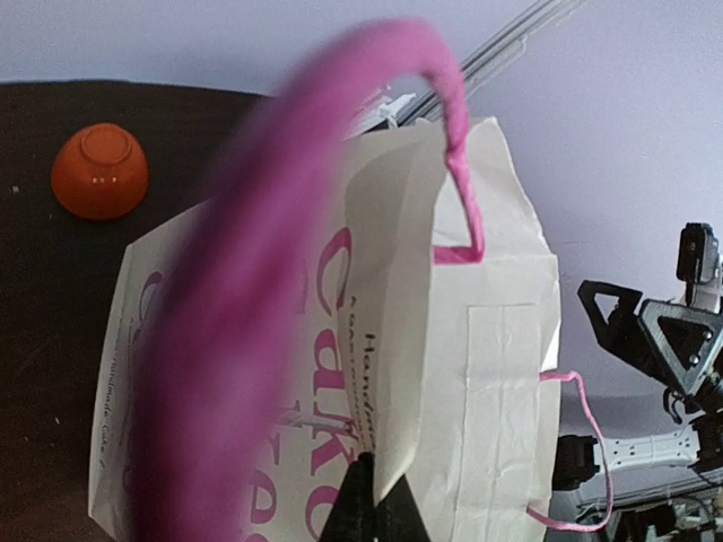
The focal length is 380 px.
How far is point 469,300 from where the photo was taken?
0.598 feet

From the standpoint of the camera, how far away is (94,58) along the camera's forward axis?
0.35m

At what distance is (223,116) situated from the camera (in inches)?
19.47

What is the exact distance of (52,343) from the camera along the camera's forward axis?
0.25 metres

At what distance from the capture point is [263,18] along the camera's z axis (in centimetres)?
43.9

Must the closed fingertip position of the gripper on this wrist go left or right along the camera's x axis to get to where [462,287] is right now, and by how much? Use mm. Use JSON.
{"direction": "right", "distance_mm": 43}

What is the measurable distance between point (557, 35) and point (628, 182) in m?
0.34

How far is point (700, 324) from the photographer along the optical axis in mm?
197

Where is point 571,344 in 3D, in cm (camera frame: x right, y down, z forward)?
(40.9, 12.9, 70.3)

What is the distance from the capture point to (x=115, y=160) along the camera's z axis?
306 mm

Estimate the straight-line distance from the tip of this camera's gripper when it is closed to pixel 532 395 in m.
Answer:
0.12

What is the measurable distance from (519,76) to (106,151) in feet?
2.49

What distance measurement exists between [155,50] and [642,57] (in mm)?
820

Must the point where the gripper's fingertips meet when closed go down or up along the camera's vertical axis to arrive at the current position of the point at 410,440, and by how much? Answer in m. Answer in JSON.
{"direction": "up", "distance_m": 0.017}

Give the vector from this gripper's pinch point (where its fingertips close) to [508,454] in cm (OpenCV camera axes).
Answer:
(6.8, 3.5, 7.6)

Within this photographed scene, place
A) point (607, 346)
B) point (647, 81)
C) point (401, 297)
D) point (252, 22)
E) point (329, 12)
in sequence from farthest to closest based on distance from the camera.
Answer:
point (647, 81), point (329, 12), point (252, 22), point (607, 346), point (401, 297)

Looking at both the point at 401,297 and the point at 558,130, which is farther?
the point at 558,130

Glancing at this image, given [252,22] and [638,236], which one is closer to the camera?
[252,22]

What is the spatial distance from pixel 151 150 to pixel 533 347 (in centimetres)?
45.9

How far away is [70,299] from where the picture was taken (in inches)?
10.91

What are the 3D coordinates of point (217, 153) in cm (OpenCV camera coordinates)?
(-20.9, -17.4, 46.5)

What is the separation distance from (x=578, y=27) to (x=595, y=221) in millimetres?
405

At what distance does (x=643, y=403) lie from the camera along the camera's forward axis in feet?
1.98

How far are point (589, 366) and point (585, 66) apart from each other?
60.7cm

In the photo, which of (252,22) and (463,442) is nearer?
(463,442)

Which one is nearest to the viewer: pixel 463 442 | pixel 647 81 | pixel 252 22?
pixel 463 442

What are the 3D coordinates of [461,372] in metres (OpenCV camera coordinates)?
(0.043, 0.044, 0.177)
